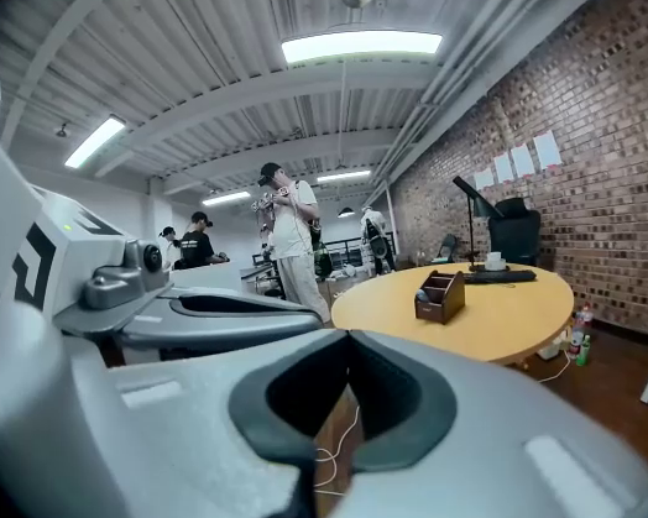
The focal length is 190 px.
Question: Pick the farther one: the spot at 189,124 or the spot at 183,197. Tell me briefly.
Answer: Farther: the spot at 183,197

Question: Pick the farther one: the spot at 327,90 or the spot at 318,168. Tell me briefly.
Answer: Farther: the spot at 318,168

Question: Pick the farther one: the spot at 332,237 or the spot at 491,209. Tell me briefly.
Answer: Farther: the spot at 332,237

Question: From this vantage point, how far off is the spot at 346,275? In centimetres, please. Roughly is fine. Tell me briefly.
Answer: 483 cm.

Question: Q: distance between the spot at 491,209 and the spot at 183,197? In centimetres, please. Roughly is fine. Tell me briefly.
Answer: 567 cm

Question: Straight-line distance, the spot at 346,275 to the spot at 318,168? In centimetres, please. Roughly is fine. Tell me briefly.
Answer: Around 290 cm, point to point.

